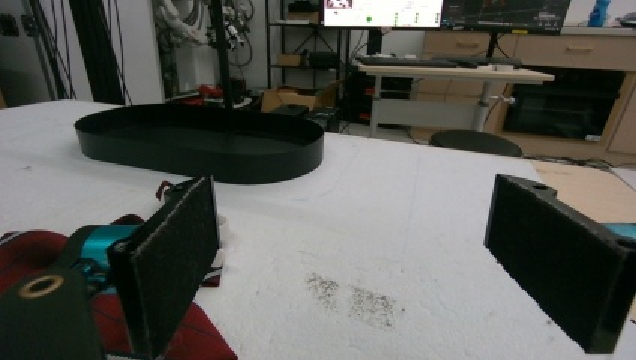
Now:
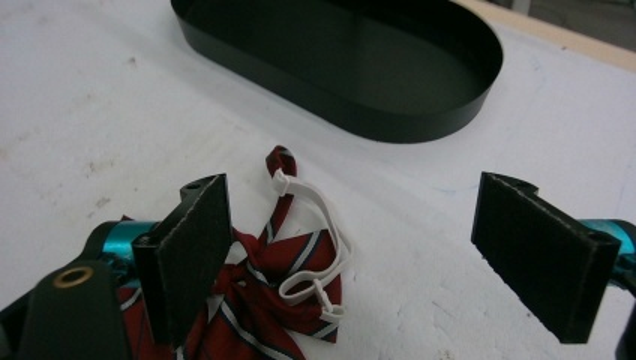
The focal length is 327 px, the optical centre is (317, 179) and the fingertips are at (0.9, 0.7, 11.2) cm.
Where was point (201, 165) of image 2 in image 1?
[93, 213]
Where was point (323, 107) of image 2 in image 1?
[203, 170]
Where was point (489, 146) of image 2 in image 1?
[329, 178]
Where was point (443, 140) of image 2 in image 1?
[296, 180]
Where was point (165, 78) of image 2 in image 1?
[61, 174]
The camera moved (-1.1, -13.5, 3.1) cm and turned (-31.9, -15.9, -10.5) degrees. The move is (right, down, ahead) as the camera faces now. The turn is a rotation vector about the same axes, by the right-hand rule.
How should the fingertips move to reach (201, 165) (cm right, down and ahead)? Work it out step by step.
Same point in image 1: (93, 213)
Lens distortion: small
Corrected for the turn = (93, 213) rotated by (31.9, 15.9, 10.5) degrees = (204, -7)
Shift in y = -7 - 165 = -172 px
Pixels from centre = -7 - 179 = -186 px
Depth = (focal length * move down - pixels from centre * move ahead) / shift = (327 * (-13.5) - (-186) * 3.1) / (-172) = (-4414.5 - (-576.6)) / (-172) = -3837.9 / (-172) = 22.3 cm
Right of the camera = (x - centre x) * depth / focal length = (201 - 317) * 22.3 / 327 = -7.9 cm
Down from the camera = (y - centre y) * depth / focal length = (165 - 179) * 22.3 / 327 = -1.0 cm
Offset = (right, down, depth) - fingertips = (-7.9, -1.0, 22.3) - (0.9, 0.7, 11.2) = (-8.8, -1.7, 11.1) cm
Is that point where the fingertips would close? no
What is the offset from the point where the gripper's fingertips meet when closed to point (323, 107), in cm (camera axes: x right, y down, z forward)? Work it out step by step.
Same point in image 1: (203, 170)
Lens distortion: small
Corrected for the turn = (203, 170) rotated by (31.9, 15.9, 10.5) degrees = (310, -47)
Shift in y = -47 - 107 = -154 px
Pixels from centre = -47 - 179 = -226 px
Depth = (focal length * move down - pixels from centre * move ahead) / shift = (327 * (-13.5) - (-226) * 3.1) / (-154) = (-4414.5 - (-700.6)) / (-154) = -3713.9 / (-154) = 24.1 cm
Right of the camera = (x - centre x) * depth / focal length = (323 - 317) * 24.1 / 327 = 0.4 cm
Down from the camera = (y - centre y) * depth / focal length = (107 - 179) * 24.1 / 327 = -5.3 cm
Offset = (right, down, depth) - fingertips = (0.4, -5.3, 24.1) - (0.9, 0.7, 11.2) = (-0.5, -6.0, 12.9) cm
Is that point where the fingertips would close? no
